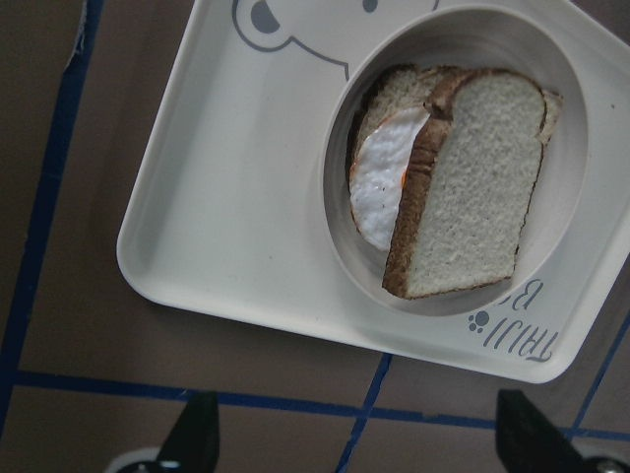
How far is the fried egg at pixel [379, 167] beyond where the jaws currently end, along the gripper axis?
11.0 centimeters
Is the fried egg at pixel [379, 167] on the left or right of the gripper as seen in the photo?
right
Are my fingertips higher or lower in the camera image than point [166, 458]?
higher
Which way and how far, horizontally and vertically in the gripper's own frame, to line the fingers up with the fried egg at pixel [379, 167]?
2.2 centimeters right and 8.6 centimeters up
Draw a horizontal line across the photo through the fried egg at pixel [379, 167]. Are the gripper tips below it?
yes
